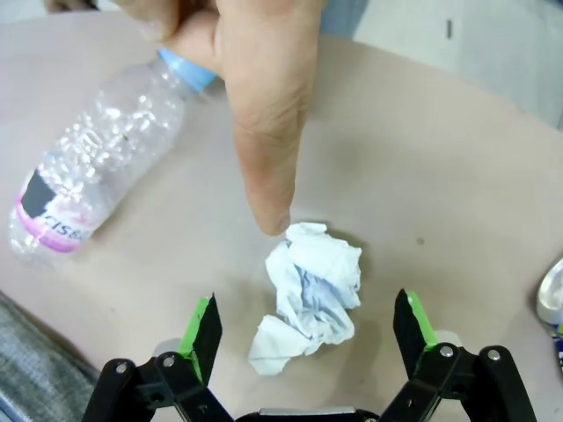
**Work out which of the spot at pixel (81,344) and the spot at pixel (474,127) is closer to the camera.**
The spot at pixel (474,127)

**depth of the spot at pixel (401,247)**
6.4 in

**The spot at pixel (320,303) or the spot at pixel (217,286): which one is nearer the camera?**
The spot at pixel (320,303)

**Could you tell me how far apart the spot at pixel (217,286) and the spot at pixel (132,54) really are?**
6.5 in

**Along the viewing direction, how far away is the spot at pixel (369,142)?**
6.4 in

